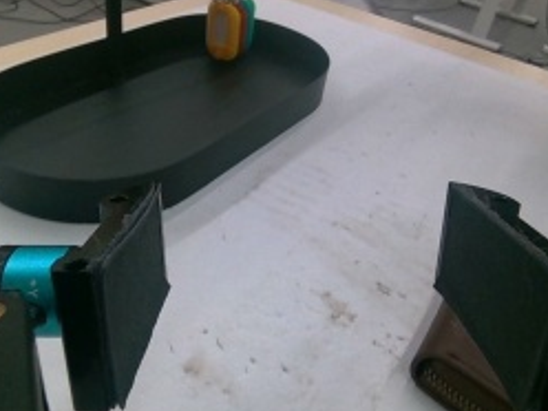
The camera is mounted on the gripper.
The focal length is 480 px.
How far are the point at column 67, row 140 and the point at column 546, row 390 from each other? Answer in a sentence. The actual distance between the point at column 67, row 140 and the point at column 546, row 390 is close to 306 mm.
Under 500 mm from the camera, the point at column 275, row 261? Yes.
Which one is farther, camera-wise: the point at column 67, row 140 or the point at column 431, row 109? Answer in a sentence. Of the point at column 67, row 140 and the point at column 431, row 109, the camera is farther from the point at column 431, row 109.
is the point at column 387, row 270 behind the point at column 440, row 12 depth-wise No.
What's the depth to the point at column 354, row 45? Answer in a sentence. The point at column 354, row 45 lies at roughly 523 mm from the camera.
How much distance lies between the point at column 387, row 270 and the point at column 275, row 261, point to point? Answer in a sentence. Taking depth into account, the point at column 387, row 270 and the point at column 275, row 261 are 62 mm apart.
what's the real distance the point at column 440, row 12 to the point at column 354, row 45
Answer in a sentence. As the crow flies, the point at column 440, row 12 to the point at column 354, row 45 is 2698 mm.
How far is the point at column 546, row 390 from me, looking through this camera? Answer in a sentence. The camera sees the point at column 546, row 390 at a depth of 76 mm.
